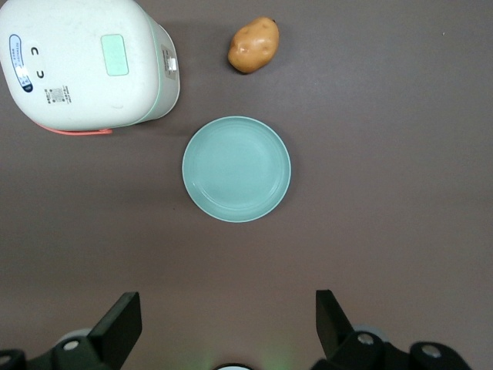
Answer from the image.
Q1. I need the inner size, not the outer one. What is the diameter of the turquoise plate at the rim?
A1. 18 centimetres

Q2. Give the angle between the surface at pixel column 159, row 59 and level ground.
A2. 86 degrees

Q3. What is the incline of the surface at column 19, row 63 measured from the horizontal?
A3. 1 degree

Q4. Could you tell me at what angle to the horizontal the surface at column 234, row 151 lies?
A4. 2 degrees

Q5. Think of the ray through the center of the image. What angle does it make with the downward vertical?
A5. 15 degrees

